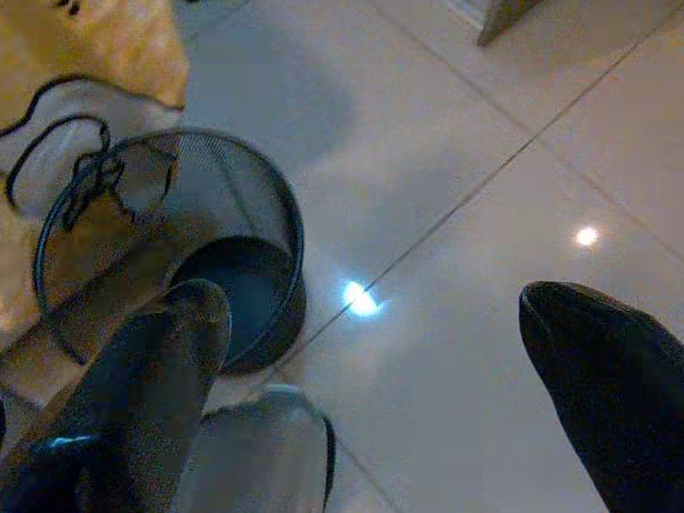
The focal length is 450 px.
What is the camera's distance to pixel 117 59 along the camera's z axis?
1.186 ft

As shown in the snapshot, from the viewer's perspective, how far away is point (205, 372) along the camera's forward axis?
0.284 feet

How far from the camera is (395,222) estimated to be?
73.6cm

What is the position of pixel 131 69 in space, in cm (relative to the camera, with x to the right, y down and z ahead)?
(-17.7, -15.7, 37.7)

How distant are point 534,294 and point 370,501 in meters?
0.589

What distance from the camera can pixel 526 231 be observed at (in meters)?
0.721

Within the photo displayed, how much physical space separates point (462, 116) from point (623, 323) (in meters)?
0.789

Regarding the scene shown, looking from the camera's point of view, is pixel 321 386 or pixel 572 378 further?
pixel 321 386

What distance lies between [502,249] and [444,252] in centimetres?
9.0

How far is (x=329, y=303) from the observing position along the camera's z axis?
0.695 m

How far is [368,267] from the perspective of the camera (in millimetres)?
713

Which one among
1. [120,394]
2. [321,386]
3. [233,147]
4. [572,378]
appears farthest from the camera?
[321,386]

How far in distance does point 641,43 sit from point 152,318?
1.071 meters

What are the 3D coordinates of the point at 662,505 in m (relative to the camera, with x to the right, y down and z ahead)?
(0.045, 0.035, 0.064)

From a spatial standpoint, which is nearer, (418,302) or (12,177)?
(12,177)

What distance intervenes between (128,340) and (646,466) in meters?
0.080

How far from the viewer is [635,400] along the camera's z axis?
0.067 metres

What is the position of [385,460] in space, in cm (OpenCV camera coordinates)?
(5.9, 27.7, 61.6)

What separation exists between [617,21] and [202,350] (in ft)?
3.560

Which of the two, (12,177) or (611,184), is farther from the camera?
(611,184)

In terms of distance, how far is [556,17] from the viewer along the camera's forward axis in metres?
0.884

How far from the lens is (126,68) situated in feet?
1.223

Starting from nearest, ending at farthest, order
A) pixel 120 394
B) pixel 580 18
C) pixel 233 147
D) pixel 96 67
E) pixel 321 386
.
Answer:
pixel 120 394, pixel 96 67, pixel 233 147, pixel 321 386, pixel 580 18
